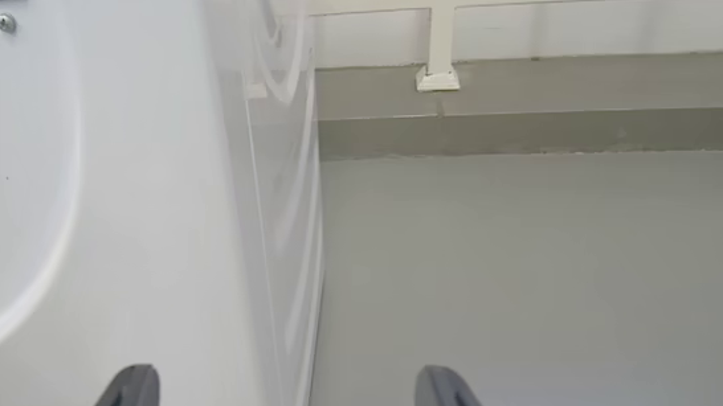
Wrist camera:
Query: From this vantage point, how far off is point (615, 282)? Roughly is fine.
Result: 78 cm or so.
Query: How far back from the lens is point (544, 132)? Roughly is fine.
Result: It's roughly 107 cm from the lens.
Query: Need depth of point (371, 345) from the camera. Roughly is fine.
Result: Roughly 69 cm from the viewpoint.
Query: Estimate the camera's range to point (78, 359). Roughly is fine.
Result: Somewhere near 36 cm.
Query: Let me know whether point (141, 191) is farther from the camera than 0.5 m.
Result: nope
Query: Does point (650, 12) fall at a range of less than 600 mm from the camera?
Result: nope
